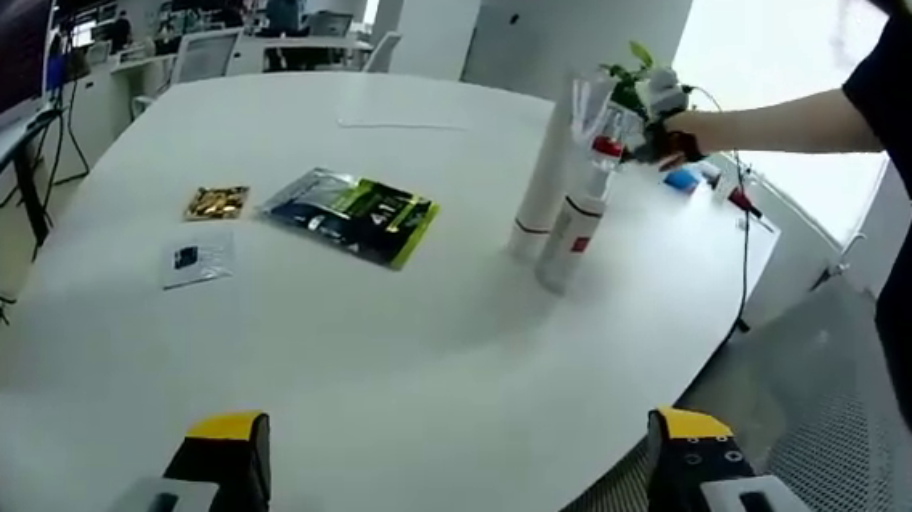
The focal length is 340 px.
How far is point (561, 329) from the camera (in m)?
0.261
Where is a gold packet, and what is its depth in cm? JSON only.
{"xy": [220, 201], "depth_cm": 28.0}
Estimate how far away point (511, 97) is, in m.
1.171
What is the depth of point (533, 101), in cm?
123.3
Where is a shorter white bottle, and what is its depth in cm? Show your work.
Pixel: (580, 212)
Edge pixels: (562, 205), (599, 222)
Size in pixels = √((599 - 562)² + (222 - 205)²) = 41 px
Physical size ≈ 3.2 cm
Distance from the camera = focal length × physical size / size in pixels = 340 × 3.2 / 41 = 26.5 cm
